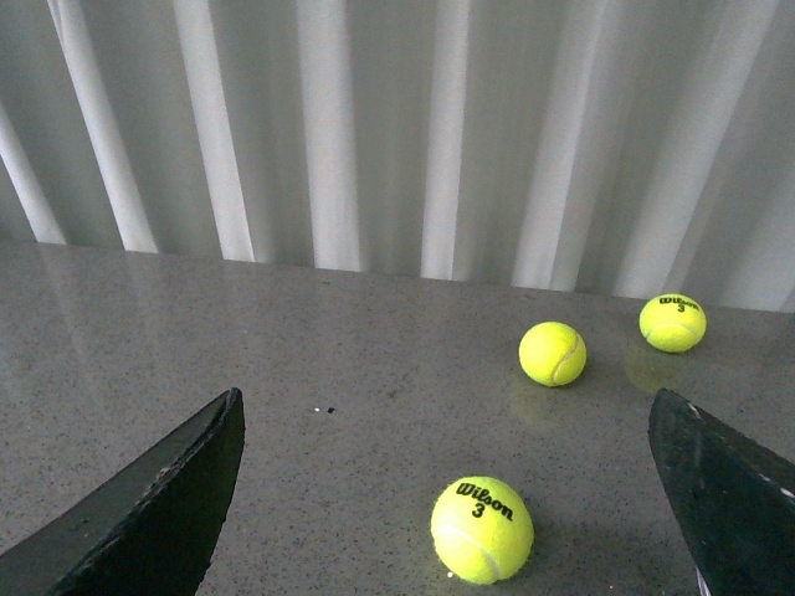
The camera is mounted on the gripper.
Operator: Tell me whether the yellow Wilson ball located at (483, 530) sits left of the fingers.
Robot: No
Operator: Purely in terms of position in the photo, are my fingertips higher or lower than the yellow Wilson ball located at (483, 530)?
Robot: In the photo, the fingertips appear higher than the yellow Wilson ball located at (483, 530).
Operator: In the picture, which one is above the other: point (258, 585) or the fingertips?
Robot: The fingertips appear above point (258, 585) in the picture.
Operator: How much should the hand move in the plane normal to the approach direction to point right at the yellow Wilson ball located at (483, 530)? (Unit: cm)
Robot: The gripper should go 4.7 centimeters to the right and 21.5 centimeters down.
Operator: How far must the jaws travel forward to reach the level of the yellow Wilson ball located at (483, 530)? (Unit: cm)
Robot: About 12.5 centimeters, forward only.
